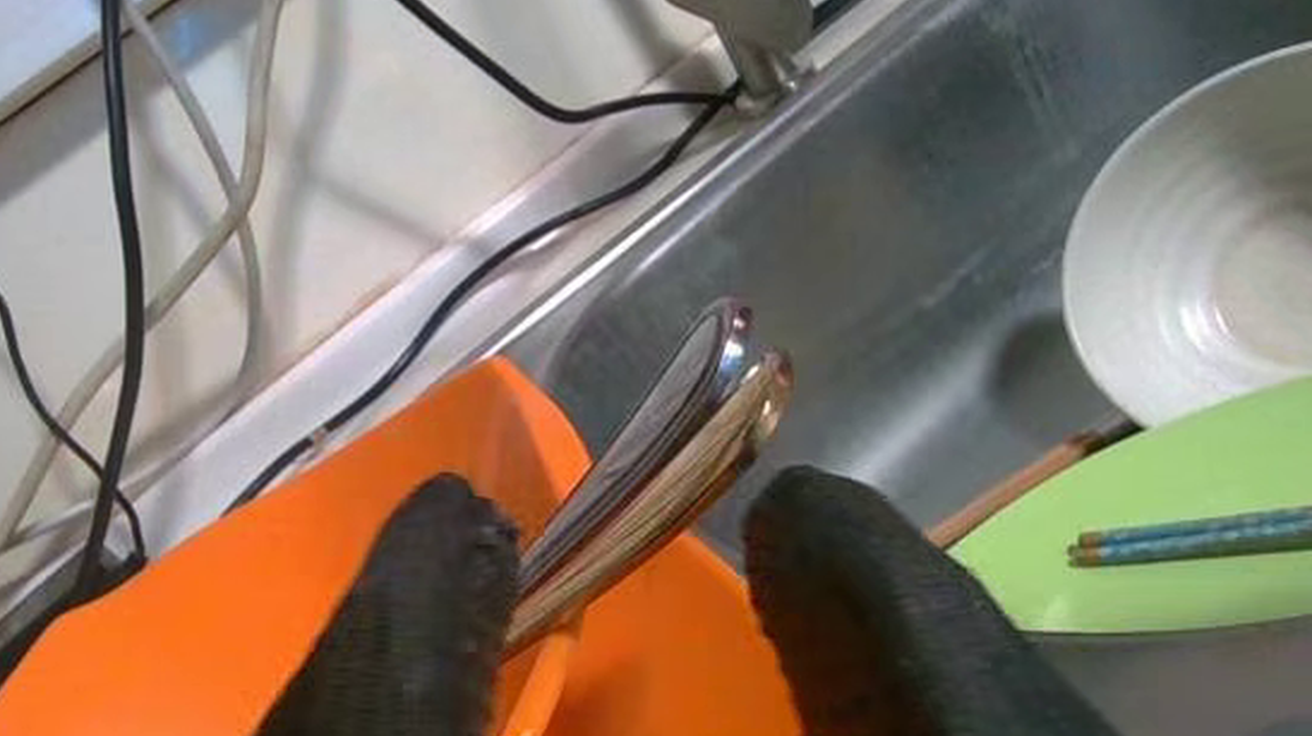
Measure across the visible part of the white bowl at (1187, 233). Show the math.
True size ≈ 12.9 cm
Edges: (1187, 92), (1187, 411)
Apparent size = 411 - 92 = 319 px
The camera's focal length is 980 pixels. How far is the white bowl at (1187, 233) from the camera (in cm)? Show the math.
Distance = focal length * true size / apparent size = 980 * 12.9 / 319 = 39.6 cm
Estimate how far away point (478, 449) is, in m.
0.210
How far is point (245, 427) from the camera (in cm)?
48.7
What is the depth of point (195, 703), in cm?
24.8
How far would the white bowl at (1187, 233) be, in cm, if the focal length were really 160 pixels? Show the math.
Distance = focal length * true size / apparent size = 160 * 12.9 / 319 = 6.5 cm
